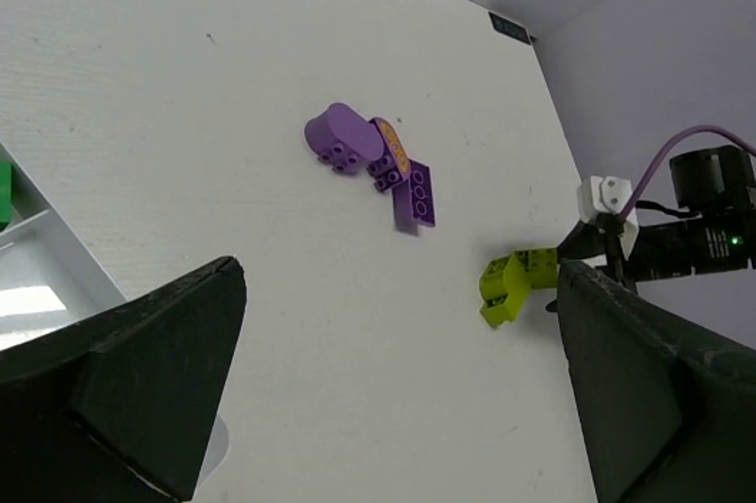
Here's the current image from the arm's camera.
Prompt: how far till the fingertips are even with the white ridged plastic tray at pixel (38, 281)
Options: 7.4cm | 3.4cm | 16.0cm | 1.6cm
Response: 7.4cm

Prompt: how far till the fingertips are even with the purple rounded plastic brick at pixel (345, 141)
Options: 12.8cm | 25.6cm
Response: 25.6cm

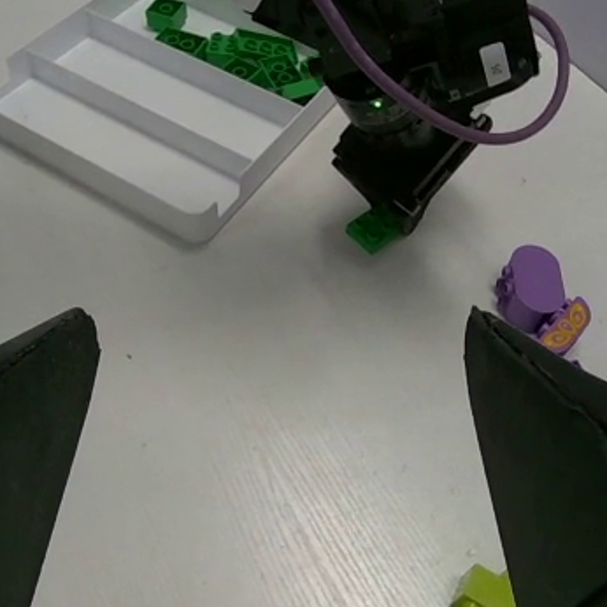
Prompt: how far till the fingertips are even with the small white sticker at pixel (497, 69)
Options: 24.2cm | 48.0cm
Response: 24.2cm

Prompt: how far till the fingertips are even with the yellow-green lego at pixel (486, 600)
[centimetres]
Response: 0.8cm

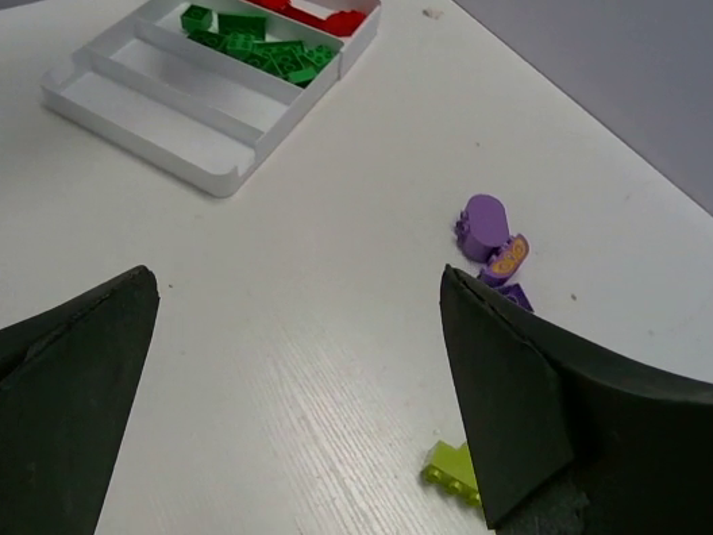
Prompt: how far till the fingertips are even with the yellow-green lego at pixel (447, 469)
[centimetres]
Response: 2.0cm

